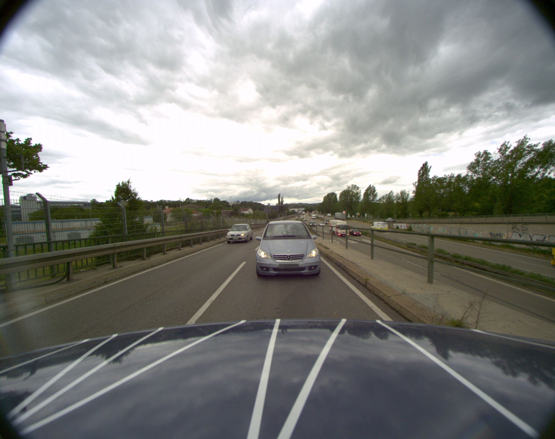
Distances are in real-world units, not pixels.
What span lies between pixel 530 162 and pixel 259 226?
174ft

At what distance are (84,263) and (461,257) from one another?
3029cm

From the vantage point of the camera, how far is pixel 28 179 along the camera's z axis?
616 cm

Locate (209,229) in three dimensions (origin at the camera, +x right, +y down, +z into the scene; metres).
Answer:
(-5.66, 0.65, 15.96)

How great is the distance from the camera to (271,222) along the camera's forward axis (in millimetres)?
71279

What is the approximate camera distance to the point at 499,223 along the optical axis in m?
30.9

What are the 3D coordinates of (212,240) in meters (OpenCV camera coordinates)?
(-5.62, 1.57, 16.64)

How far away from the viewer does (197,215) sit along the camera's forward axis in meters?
14.4

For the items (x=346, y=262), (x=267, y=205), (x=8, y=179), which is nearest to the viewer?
(x=8, y=179)

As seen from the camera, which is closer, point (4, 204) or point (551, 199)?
point (4, 204)

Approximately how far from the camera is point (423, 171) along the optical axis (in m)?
66.5

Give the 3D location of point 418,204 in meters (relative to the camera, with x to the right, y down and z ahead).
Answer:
(41.69, -5.16, 57.86)

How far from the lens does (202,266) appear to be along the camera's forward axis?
7.50m

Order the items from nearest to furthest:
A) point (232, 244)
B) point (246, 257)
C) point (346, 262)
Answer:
1. point (346, 262)
2. point (246, 257)
3. point (232, 244)

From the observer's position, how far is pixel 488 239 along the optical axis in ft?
107

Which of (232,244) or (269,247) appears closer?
(269,247)

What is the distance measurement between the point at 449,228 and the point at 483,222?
283 inches

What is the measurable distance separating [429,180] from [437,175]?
7.76ft

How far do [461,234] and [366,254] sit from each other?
84.0 ft

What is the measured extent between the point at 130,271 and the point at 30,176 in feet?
13.7

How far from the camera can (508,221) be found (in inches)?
1167

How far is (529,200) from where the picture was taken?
3813 centimetres

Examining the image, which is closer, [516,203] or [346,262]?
[346,262]
